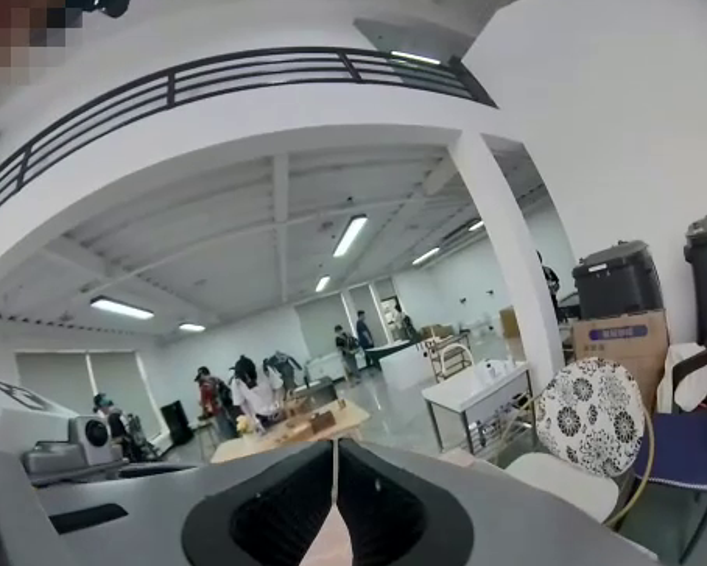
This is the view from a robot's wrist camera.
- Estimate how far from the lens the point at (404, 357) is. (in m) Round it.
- approx. 4.16 m
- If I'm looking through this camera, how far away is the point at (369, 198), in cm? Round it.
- approx. 288 cm
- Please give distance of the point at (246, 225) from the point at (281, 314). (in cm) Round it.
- approx. 271 cm
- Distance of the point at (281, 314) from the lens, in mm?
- approx. 4731 mm
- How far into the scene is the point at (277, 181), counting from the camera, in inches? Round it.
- approx. 69 in
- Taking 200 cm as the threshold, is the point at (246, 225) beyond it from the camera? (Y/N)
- Y
